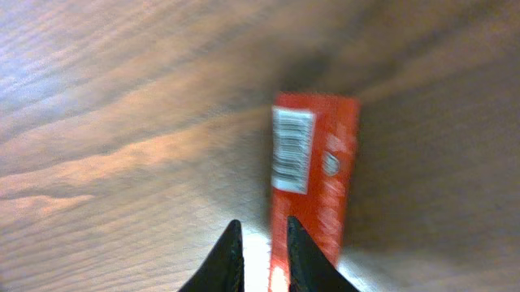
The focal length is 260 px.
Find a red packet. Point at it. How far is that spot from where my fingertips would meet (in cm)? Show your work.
Where the fingertips would meet: pixel (257, 241), depth ≈ 9.5 cm
Red packet: pixel (314, 118), depth ≈ 10.0 cm
Forward = object depth − fingertip depth = 10.0 − 9.5 = 0.5 cm
Right of the fingertips ≈ 2.2 cm
Down from the fingertips ≈ -4.5 cm
Straight-line distance = √(forward² + right² + down²) = √(0.5² + 2.2² + (-4.5)²) = 5.0 cm
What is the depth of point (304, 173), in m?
0.102
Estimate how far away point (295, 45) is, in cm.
11.6
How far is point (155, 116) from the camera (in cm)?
13.5
